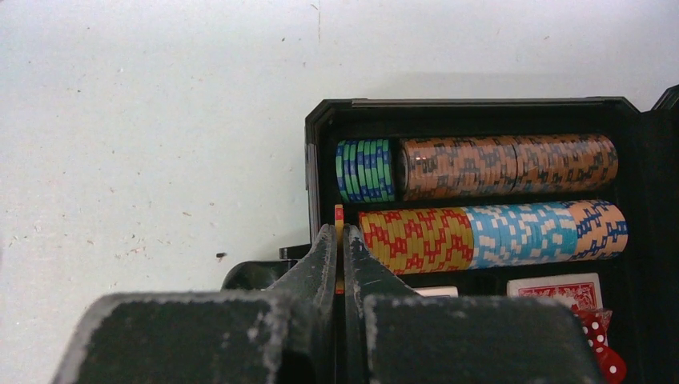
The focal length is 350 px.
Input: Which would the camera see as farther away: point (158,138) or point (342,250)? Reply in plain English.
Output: My answer is point (158,138).
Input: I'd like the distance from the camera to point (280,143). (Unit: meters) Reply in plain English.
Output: Looks like 0.242m.
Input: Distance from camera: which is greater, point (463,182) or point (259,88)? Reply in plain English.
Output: I think point (259,88).
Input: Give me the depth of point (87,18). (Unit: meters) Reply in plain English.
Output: Somewhere near 0.237m.
